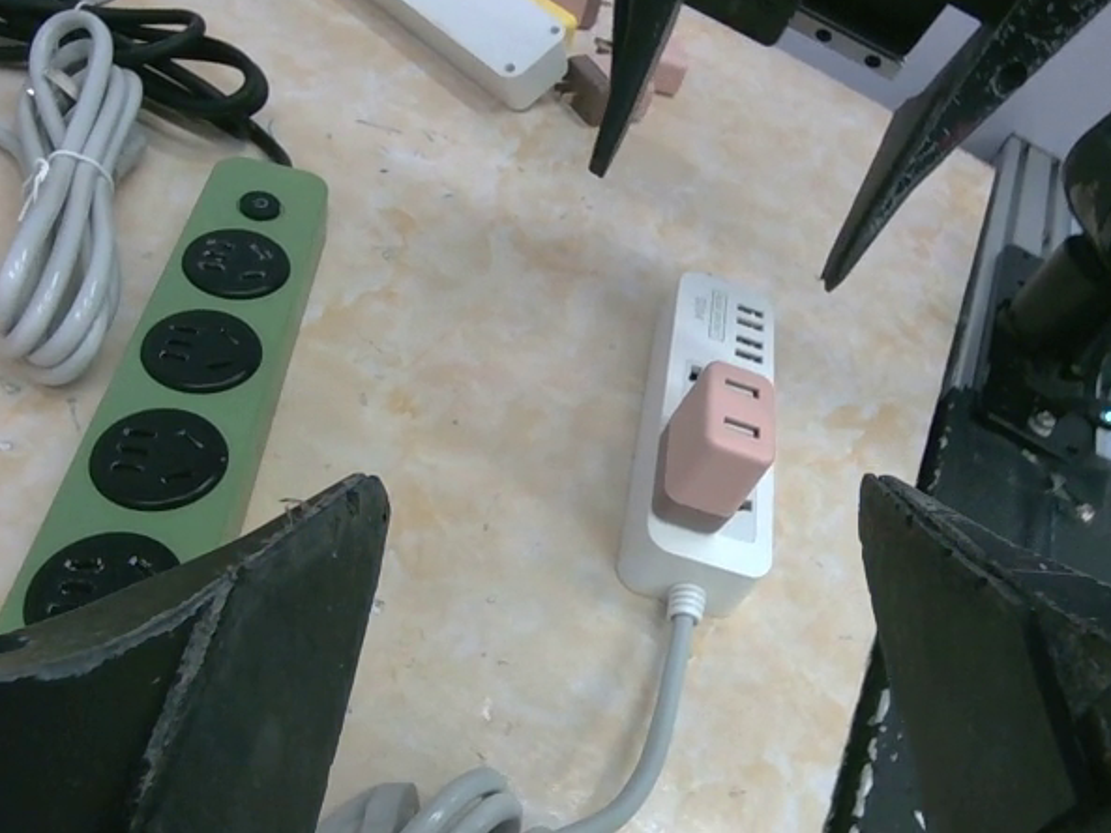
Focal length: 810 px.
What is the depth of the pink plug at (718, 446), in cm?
27.4
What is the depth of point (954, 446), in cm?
41.0
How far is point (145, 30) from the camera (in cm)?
36.8
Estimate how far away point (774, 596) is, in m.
0.317
